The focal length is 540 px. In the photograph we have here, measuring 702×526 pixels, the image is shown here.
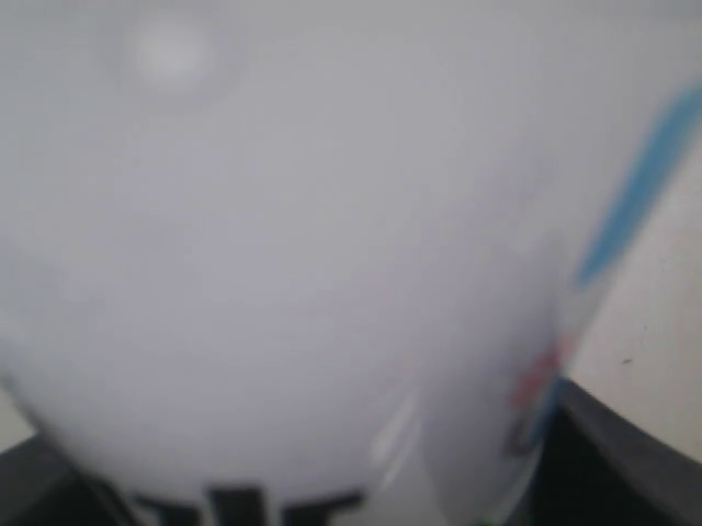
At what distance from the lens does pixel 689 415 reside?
0.16 meters

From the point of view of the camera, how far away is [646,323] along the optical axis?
183mm

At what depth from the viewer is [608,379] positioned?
0.17 metres

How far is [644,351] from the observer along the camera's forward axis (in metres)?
0.18

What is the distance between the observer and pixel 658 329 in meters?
0.18

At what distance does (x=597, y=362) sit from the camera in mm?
173

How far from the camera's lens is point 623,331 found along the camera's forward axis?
181 mm

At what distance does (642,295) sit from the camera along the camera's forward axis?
0.19m

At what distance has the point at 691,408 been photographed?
161mm
